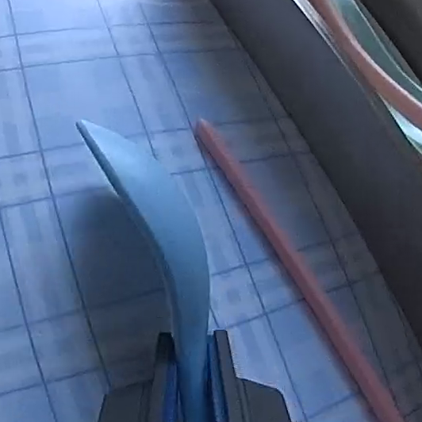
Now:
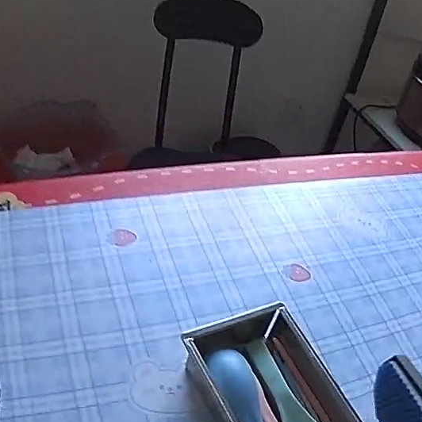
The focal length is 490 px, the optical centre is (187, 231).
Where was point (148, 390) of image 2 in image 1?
out of view
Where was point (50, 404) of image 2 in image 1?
out of view
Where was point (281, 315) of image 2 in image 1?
out of view
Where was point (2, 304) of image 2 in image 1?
out of view
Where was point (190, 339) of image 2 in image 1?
out of view
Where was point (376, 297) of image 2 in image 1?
out of view
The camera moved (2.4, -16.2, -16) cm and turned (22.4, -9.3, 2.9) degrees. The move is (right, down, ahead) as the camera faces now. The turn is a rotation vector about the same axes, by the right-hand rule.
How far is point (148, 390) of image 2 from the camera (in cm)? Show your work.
Same point in image 1: out of view, so can't triangulate
Estimated depth ≈ 37.9 cm
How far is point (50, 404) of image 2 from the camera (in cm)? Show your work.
Same point in image 1: out of view, so can't triangulate
Estimated depth ≈ 35.5 cm
